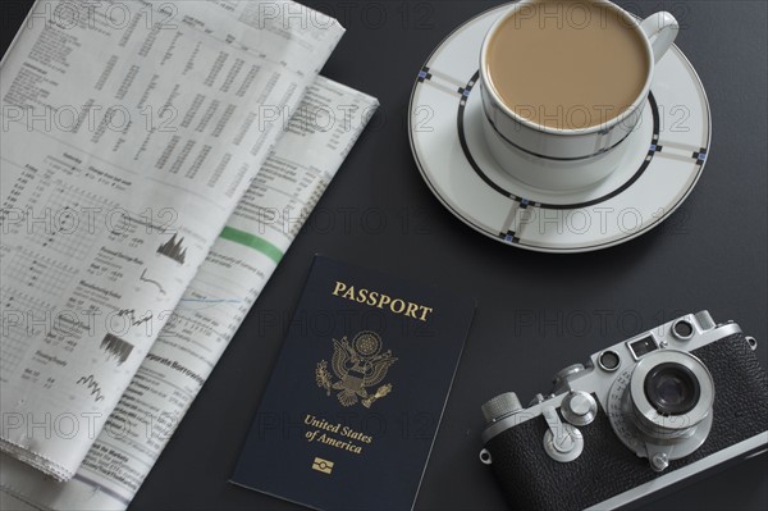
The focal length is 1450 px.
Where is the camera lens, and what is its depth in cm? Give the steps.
Location: (672, 388)
Endpoints: (645, 377), (698, 402)
Size in the image = √((698 - 645)² + (402 - 377)²) = 59 px
True size ≈ 2.7 cm
Distance = focal length · true size / size in the image = 1450 · 2.7 / 59 = 66.4 cm
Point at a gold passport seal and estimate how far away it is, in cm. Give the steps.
Location: (356, 369)
Endpoints: (328, 395), (383, 345)
Size in the image = √((383 - 328)² + (395 - 345)²) = 74 px
True size ≈ 3.8 cm
Distance = focal length · true size / size in the image = 1450 · 3.8 / 74 = 74.5 cm
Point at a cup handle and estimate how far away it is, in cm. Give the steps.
Location: (661, 32)
Endpoints: (658, 60), (661, 12)
Size in the image = √((661 - 658)² + (60 - 12)²) = 48 px
True size ≈ 2.4 cm
Distance = focal length · true size / size in the image = 1450 · 2.4 / 48 = 72.5 cm
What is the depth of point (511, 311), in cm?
74.9
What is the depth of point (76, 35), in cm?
79.0
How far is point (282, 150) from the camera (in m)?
0.783
